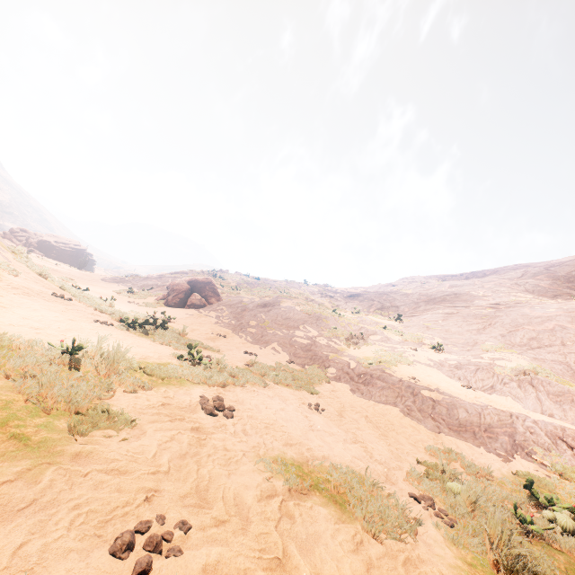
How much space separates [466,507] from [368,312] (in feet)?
74.6

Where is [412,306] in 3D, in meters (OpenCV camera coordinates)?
(11.46, 1.77, 26.30)

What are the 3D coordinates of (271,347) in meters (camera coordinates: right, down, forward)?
(-0.76, 2.90, 13.95)

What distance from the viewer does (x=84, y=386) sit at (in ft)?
11.0

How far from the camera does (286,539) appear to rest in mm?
2254

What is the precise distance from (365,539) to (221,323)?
1473cm

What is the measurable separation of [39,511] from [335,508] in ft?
8.11

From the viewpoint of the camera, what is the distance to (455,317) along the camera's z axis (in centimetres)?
1919

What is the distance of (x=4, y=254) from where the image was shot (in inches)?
386

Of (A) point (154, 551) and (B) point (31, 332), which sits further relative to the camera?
(B) point (31, 332)

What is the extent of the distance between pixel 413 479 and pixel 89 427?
4604mm

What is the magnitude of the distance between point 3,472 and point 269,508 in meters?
1.95

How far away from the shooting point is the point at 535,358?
1281 centimetres

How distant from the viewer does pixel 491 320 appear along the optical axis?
17.1m

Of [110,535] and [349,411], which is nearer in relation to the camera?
[110,535]

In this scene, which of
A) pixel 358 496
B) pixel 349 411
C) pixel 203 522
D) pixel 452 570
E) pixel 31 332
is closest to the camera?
pixel 203 522

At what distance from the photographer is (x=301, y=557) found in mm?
2123

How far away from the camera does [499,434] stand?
788 cm

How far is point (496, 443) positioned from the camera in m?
7.67

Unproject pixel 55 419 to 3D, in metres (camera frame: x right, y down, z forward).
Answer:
(-2.19, 1.24, 2.71)

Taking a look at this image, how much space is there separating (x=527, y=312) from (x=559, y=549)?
668 inches

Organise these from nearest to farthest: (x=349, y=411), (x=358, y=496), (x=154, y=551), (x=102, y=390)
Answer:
(x=154, y=551), (x=358, y=496), (x=102, y=390), (x=349, y=411)

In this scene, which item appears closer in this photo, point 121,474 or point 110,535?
point 110,535
